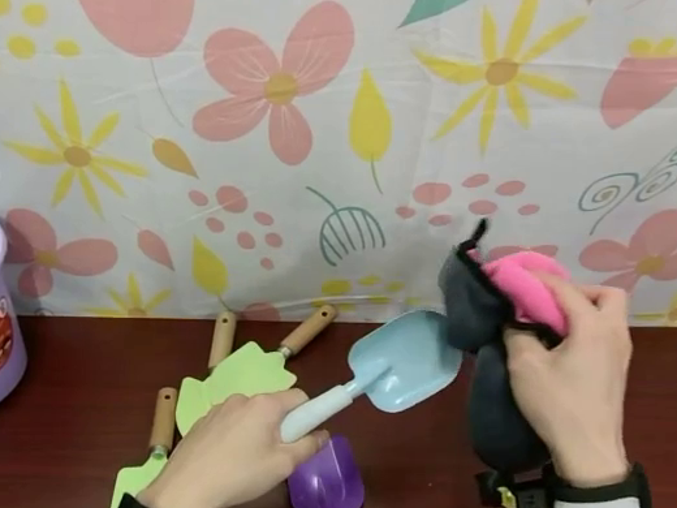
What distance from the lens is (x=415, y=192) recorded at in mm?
598

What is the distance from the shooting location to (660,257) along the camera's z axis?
2.220 feet

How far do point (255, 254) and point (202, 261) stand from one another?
58mm

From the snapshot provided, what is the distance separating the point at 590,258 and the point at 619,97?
0.21 meters

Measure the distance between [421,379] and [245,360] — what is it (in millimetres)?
253

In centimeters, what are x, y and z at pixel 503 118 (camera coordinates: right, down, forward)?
(13.2, -11.9, 53.9)

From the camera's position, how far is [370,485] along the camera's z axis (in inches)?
22.29

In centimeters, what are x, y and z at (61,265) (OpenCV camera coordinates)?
(-30.3, 1.3, 65.2)

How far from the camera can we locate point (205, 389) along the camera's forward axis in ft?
2.04

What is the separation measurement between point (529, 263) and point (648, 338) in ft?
1.39

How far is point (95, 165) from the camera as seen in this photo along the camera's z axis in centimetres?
55.5

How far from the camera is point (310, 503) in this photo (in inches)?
20.53

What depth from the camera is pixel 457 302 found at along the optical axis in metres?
0.45

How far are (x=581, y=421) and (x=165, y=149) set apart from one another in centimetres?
40.8

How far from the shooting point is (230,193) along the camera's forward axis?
59.2 cm

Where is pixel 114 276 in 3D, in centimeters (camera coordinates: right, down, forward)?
(-24.8, 2.7, 66.3)

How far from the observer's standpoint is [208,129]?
541 millimetres

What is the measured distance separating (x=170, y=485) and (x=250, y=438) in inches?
2.41
